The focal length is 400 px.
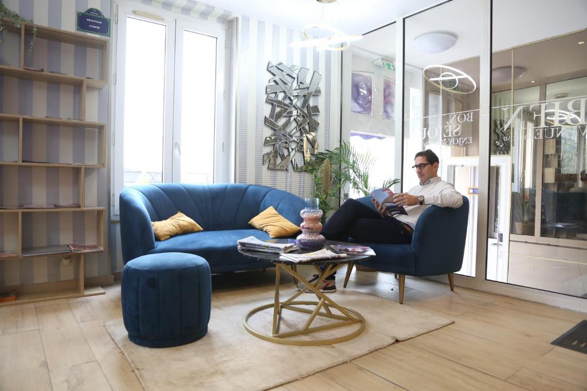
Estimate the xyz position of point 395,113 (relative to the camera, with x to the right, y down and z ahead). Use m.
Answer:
(1.12, -0.91, 4.37)

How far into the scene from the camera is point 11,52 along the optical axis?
10.4 ft

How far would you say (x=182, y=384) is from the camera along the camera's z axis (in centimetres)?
172

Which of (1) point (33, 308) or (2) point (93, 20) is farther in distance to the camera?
(2) point (93, 20)

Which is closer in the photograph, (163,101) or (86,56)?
(86,56)

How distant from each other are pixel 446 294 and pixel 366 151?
2.06 m

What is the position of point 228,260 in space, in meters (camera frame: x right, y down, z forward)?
(-0.53, 0.53, 3.20)

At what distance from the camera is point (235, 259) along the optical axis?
323cm

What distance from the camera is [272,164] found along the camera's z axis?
4.62 m

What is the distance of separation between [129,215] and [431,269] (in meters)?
2.36

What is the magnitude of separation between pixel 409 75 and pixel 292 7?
1438mm

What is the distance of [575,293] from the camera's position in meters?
2.94

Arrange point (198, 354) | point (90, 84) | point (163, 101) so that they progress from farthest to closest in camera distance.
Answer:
point (163, 101) > point (90, 84) > point (198, 354)

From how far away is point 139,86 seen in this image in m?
3.95

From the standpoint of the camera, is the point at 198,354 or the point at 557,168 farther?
the point at 557,168

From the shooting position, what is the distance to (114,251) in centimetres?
369

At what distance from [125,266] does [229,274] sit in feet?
5.93

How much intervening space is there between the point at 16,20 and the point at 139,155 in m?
1.46

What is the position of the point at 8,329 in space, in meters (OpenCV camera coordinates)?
(-1.72, 0.81, 2.39)

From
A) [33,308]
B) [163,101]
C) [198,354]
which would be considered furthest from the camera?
[163,101]

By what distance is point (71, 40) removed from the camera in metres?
3.36

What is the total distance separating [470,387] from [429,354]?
349 mm

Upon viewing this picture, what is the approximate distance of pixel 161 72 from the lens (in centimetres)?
409
